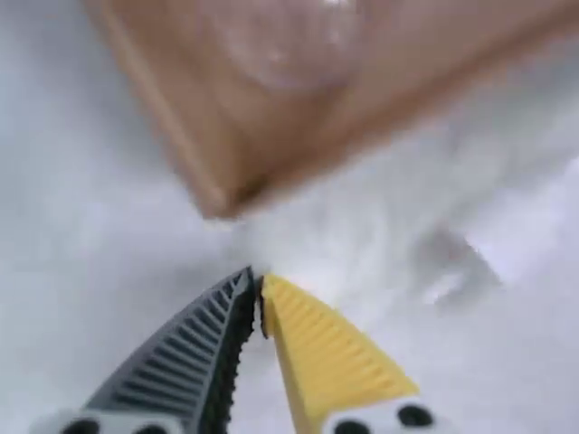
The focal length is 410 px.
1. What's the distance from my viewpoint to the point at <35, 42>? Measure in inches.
5.4 in
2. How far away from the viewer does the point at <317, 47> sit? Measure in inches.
5.4 in
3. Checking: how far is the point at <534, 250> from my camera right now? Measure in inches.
5.9 in
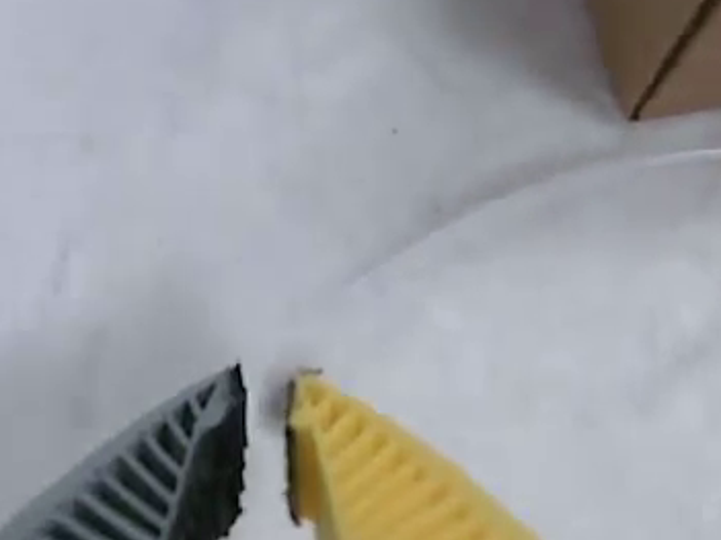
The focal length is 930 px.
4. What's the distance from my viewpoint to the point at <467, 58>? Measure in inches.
7.4 in
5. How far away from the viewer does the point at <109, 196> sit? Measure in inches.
6.9 in
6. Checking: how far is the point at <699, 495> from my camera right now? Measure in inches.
6.5 in
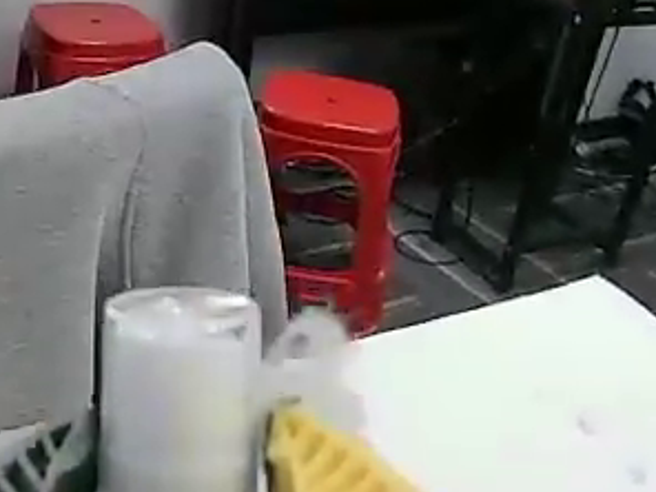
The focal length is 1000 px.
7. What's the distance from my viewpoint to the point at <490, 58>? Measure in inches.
97.9 in
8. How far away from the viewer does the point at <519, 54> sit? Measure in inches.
97.2 in
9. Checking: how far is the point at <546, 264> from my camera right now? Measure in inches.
93.0 in
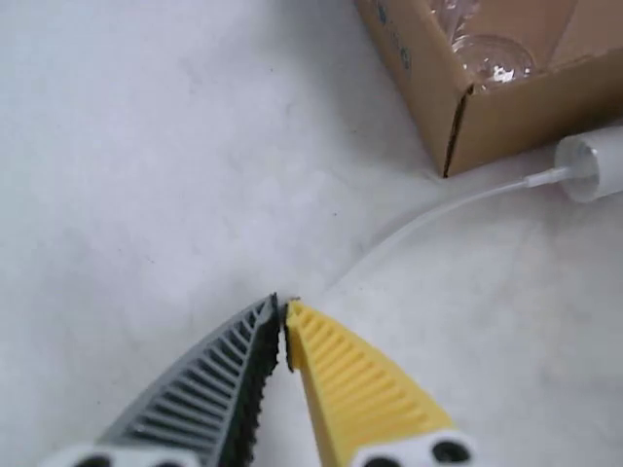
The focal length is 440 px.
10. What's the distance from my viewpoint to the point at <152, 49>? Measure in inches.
9.1 in
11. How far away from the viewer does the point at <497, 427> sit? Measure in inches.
5.4 in
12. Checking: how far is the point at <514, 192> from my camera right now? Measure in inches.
6.6 in
